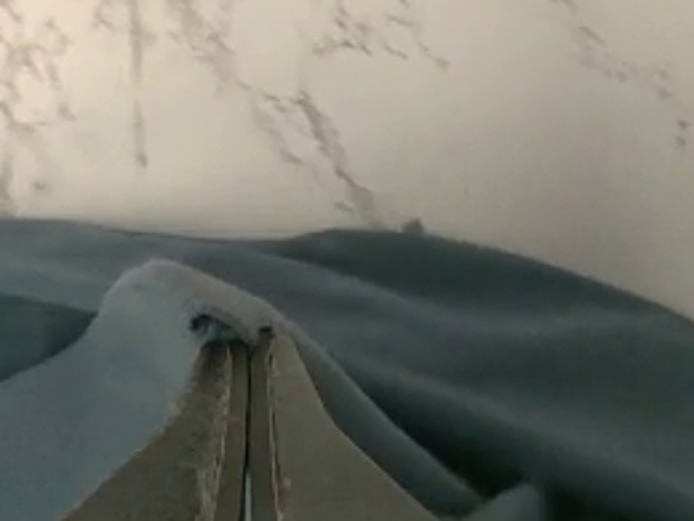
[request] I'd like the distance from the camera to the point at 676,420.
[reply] 31.1 cm
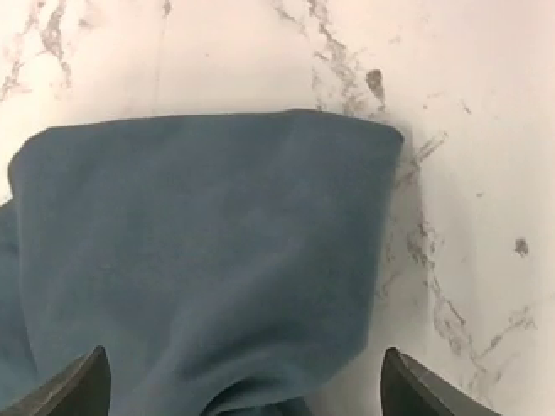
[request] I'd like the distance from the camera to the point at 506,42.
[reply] 28.2 cm
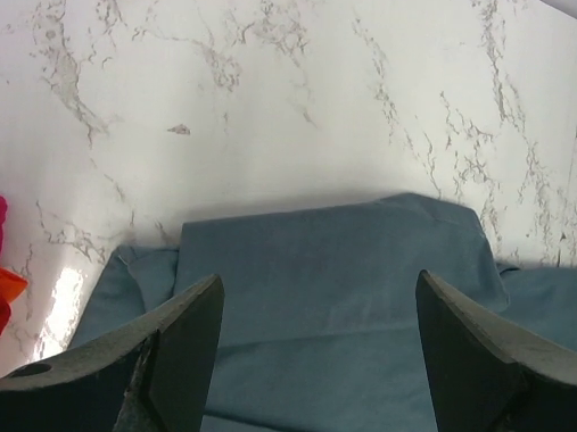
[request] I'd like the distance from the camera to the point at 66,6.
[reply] 24.2 cm
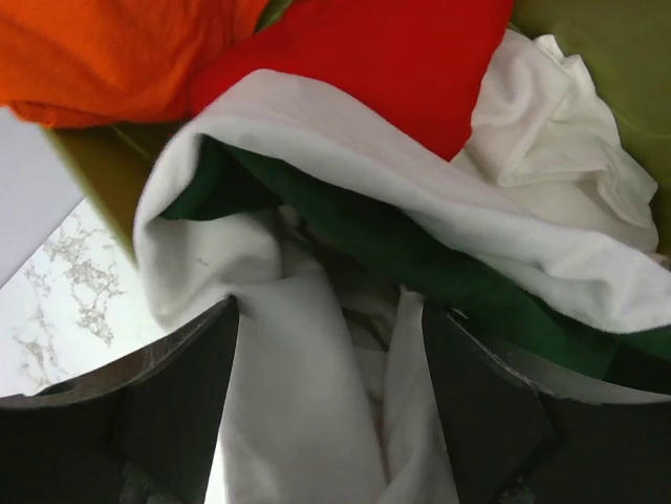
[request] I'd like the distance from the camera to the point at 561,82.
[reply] 24.6 cm
